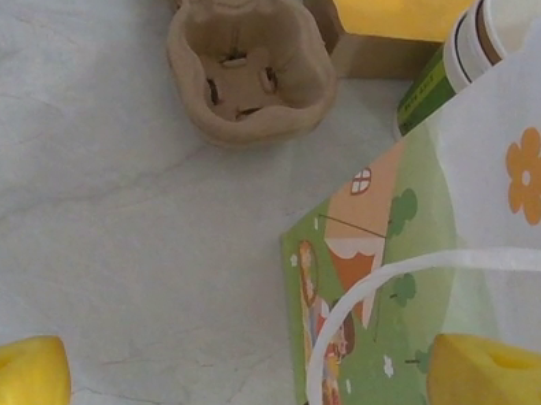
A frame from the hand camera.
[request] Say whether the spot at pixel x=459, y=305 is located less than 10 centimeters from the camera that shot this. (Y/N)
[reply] N
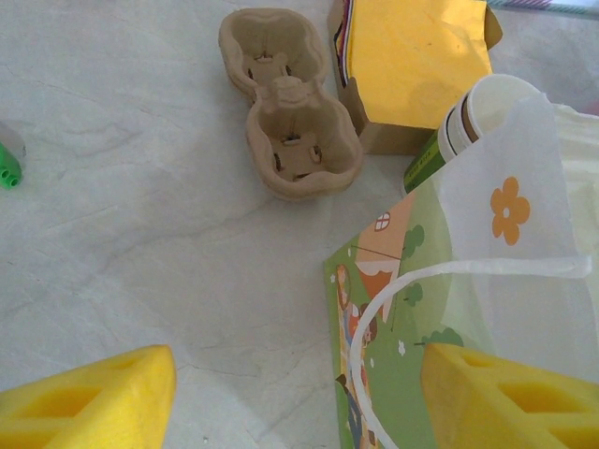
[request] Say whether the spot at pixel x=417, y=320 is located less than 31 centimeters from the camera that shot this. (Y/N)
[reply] Y
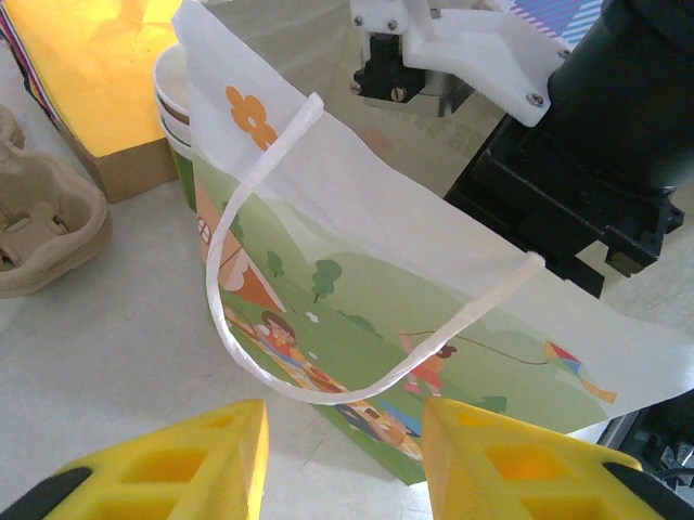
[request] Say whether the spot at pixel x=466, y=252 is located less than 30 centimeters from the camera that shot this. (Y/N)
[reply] Y
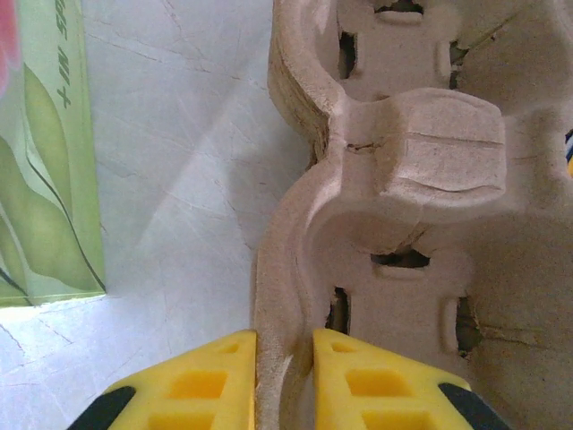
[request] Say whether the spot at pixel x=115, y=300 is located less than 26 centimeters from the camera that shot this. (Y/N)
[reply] Y
